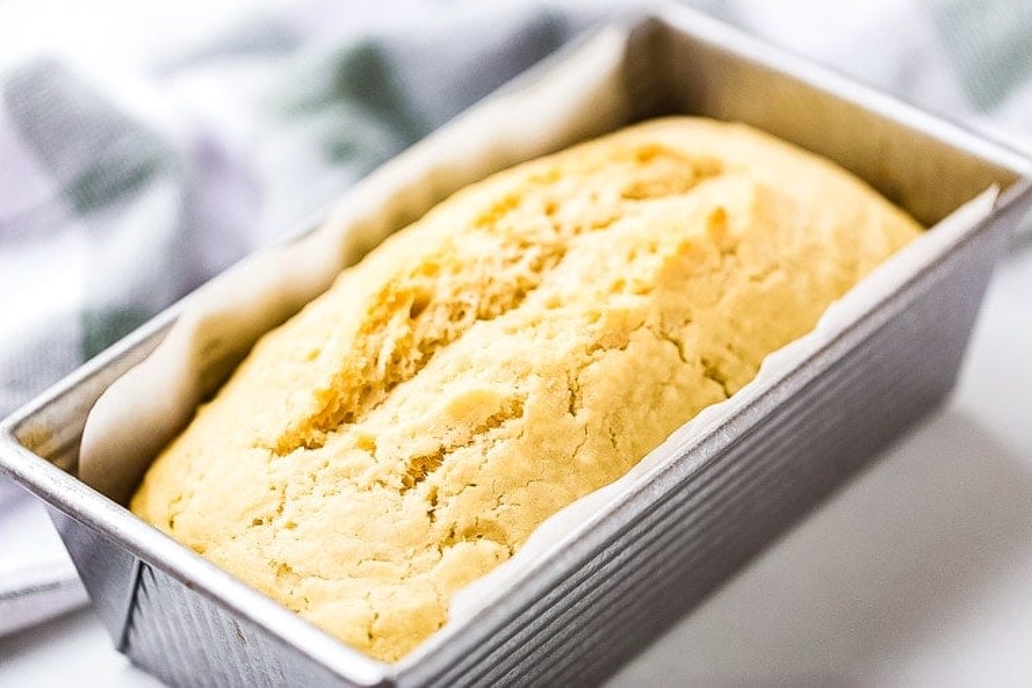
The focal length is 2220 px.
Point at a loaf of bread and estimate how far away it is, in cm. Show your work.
Position in the image: (507, 368)
Opposite edges: (203, 552), (833, 167)
Size in pixels = √((833 − 203)² + (552 − 167)²) = 738 px
True size ≈ 16.0 cm
Distance = focal length × true size / size in pixels = 2220 × 16.0 / 738 = 48.1 cm
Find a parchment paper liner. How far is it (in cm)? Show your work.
Position in the image: (384, 213)
Opposite edges: (93, 410), (996, 193)
Size in pixels = √((996 − 93)² + (410 − 193)²) = 929 px
True size ≈ 21.1 cm
Distance = focal length × true size / size in pixels = 2220 × 21.1 / 929 = 50.4 cm
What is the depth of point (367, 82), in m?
0.606
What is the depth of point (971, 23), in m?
0.620
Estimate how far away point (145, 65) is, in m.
0.600
